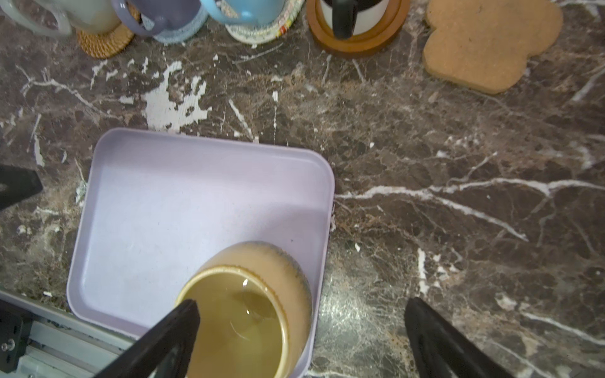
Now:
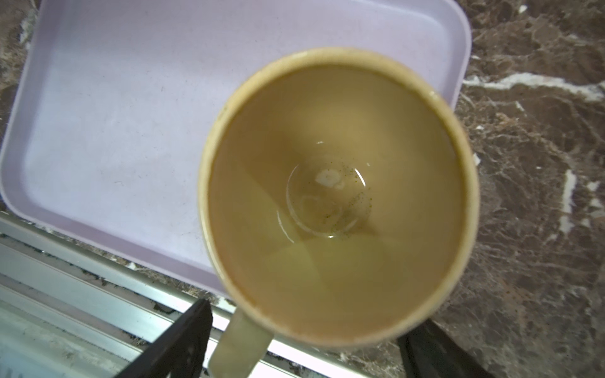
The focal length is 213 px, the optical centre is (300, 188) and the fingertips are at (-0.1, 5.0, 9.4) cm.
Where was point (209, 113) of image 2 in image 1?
[187, 235]
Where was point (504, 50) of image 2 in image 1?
[364, 172]
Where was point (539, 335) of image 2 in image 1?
[419, 370]
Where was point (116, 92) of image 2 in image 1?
[132, 228]
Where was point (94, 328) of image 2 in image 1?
out of view
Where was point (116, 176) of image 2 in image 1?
[134, 282]
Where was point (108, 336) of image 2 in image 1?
out of view
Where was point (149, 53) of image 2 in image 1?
[150, 201]
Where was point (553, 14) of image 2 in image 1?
[391, 146]
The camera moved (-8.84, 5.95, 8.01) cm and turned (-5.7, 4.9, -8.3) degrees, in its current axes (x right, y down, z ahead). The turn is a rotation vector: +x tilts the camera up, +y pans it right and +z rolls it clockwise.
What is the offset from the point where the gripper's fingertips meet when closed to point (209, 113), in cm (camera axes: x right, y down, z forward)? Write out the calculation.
Same point in image 1: (187, 235)
Lens distortion: small, but non-square pixels can throw off triangulation
Depth ≈ 16.0 cm
Right of the camera ≈ -6.8 cm
Down from the camera ≈ -5.3 cm
From the fingertips = (right, down, depth) - fingertips = (-6.8, -5.3, 16.0) - (-0.1, 5.0, 9.4) = (-6.7, -10.3, 6.6) cm
If I closed now, would that point be between the fingertips? no
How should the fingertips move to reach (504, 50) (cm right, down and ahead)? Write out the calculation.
Same point in image 1: (364, 172)
Lens distortion: small
Corrected for the turn = (364, 172) rotated by (5.7, -4.9, 8.3) degrees = (348, 159)
Shift in x = 348 - 504 = -156 px
Pixels from centre = 348 - 300 = 48 px
Depth = (focal length · move right - pixels from centre · move ahead) / shift = (213 · (-8.84) - 48 · 8.01) / (-156) = (-1882.92 - 384.48) / (-156) = -2267.4 / (-156) = 14.5 cm
Right of the camera ≈ 14.0 cm
Down from the camera ≈ -8.8 cm
From the fingertips = (right, down, depth) - fingertips = (14.0, -8.8, 14.5) - (-0.1, 5.0, 9.4) = (14.1, -13.8, 5.1) cm
If I closed now, would that point be between the fingertips? no
